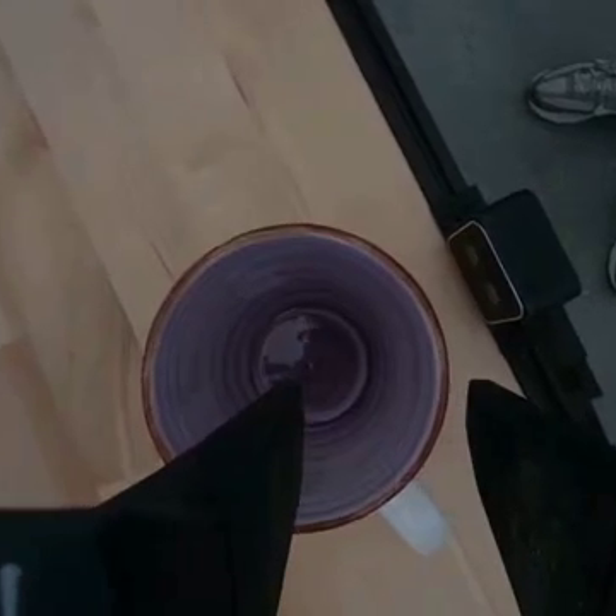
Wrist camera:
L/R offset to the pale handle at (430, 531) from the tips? right by 1.6 cm
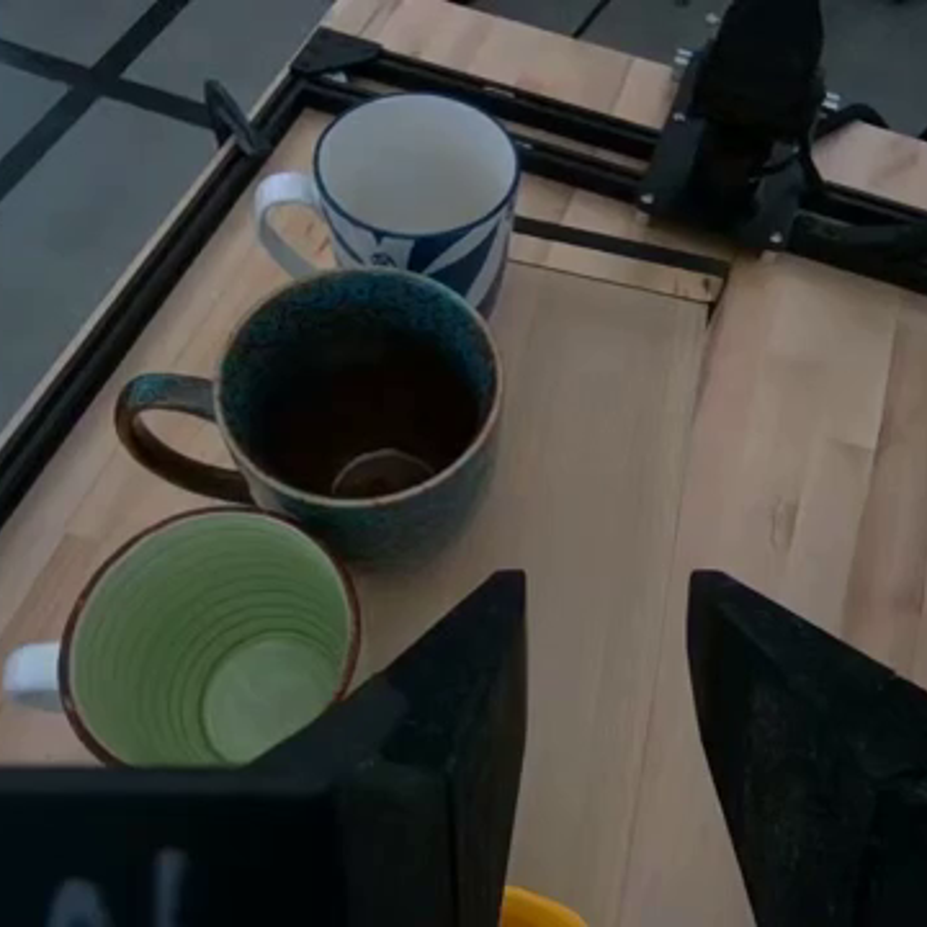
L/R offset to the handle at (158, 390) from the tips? left by 14.4 cm
